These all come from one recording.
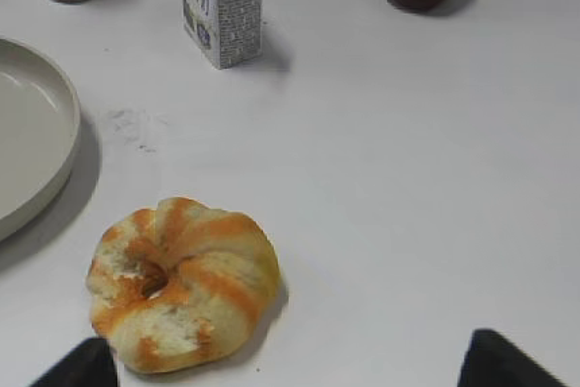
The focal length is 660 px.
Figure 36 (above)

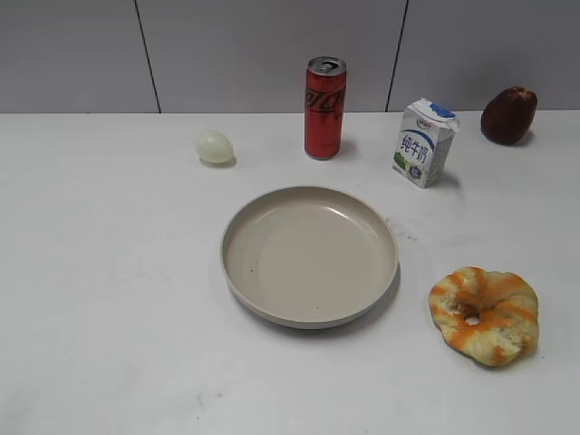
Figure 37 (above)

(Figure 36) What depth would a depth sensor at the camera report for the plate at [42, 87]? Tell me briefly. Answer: From the lens, the plate at [42, 87] is about 0.471 m away.
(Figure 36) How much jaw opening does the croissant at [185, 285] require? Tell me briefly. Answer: The croissant at [185, 285] is approximately 0.104 m in width.
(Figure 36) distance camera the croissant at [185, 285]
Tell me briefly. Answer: The croissant at [185, 285] sits 0.336 m from the camera.
